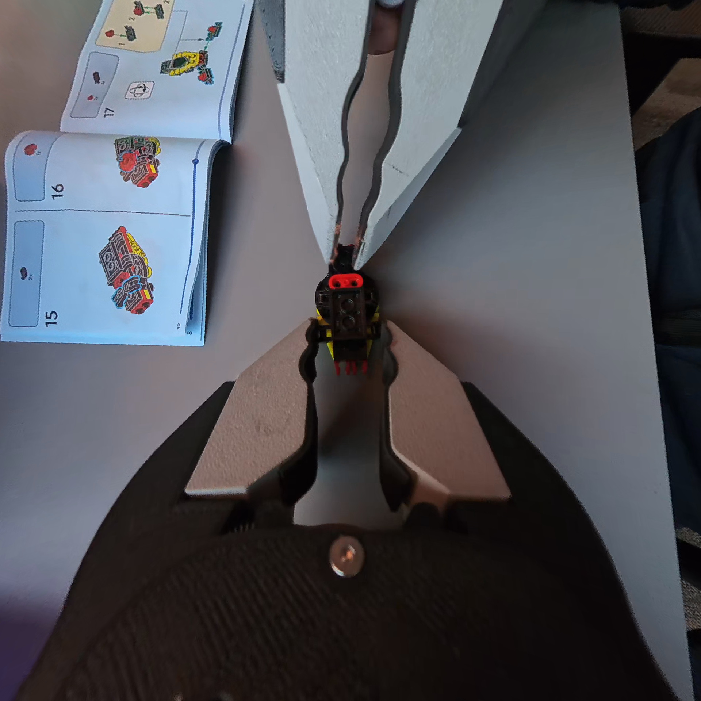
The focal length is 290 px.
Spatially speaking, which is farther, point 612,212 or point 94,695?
point 612,212

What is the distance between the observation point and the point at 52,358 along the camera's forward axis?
0.15 meters

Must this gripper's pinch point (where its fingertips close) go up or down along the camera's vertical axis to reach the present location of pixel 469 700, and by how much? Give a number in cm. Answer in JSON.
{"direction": "down", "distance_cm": 5.9}

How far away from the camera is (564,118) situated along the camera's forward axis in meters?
0.19

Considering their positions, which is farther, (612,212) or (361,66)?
(612,212)

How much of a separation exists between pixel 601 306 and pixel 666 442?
0.09 meters

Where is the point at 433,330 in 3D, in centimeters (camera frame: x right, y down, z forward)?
(4.4, -1.1, 15.6)

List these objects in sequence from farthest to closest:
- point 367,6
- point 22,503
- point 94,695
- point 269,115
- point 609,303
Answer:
point 269,115 > point 609,303 > point 22,503 > point 367,6 > point 94,695

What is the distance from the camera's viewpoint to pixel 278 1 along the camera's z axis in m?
0.08

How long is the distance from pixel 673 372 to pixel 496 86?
0.21 meters

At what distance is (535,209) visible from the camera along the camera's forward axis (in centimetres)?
17.5

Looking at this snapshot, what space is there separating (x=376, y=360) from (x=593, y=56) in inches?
10.42

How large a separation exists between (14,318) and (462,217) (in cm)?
24.5

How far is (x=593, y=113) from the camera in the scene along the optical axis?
0.19 meters

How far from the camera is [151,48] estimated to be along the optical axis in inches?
7.79

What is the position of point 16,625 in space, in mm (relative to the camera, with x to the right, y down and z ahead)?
(-138, 114, 122)

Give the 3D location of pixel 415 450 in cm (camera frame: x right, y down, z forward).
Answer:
(1.6, 2.5, 7.2)

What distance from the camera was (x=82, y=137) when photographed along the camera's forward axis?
6.17 inches

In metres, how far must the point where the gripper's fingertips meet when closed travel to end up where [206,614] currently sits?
0.12

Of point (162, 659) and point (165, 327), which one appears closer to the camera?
point (162, 659)

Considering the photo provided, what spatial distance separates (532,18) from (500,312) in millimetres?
110

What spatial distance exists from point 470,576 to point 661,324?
20.4 centimetres

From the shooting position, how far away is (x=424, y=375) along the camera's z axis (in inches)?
3.80

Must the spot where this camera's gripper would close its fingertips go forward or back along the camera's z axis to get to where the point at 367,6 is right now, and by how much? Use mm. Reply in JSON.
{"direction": "back", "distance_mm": 67}

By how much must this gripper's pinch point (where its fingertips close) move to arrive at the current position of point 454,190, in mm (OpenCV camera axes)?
(63, -81, 25)

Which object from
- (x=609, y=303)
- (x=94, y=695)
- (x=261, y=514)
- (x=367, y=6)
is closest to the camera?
(x=94, y=695)

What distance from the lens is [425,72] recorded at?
0.307ft
